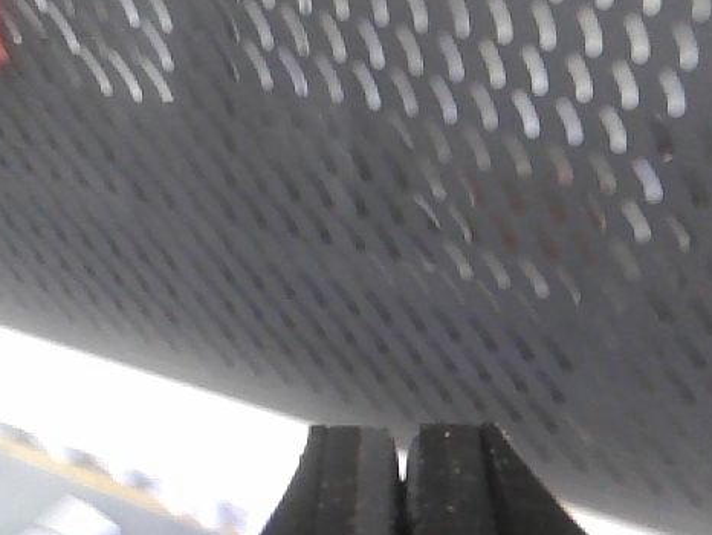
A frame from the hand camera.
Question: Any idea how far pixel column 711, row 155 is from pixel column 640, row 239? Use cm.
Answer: roughly 3.8 cm

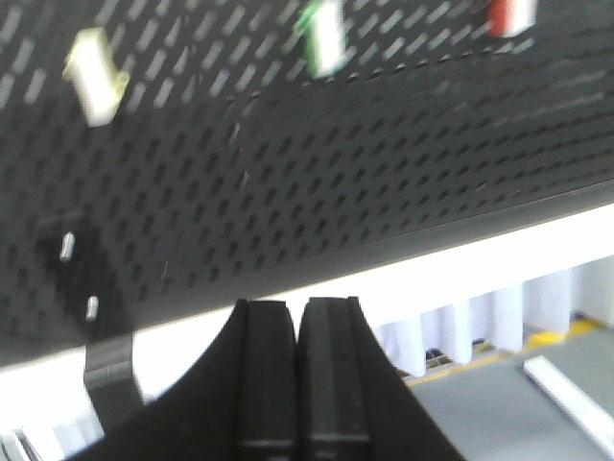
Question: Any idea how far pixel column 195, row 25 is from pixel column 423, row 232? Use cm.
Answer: roughly 21.4 cm

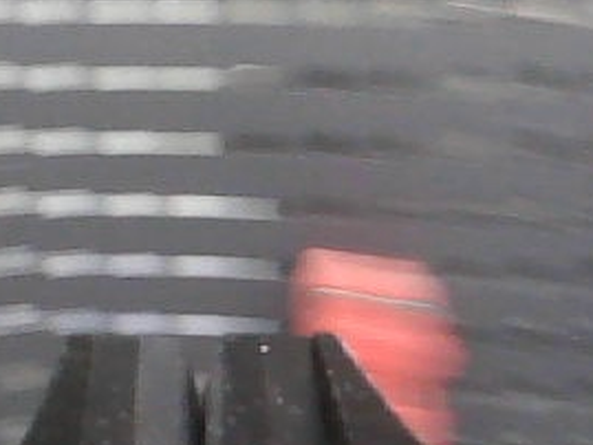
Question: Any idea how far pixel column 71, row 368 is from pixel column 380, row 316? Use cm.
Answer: roughly 16.6 cm

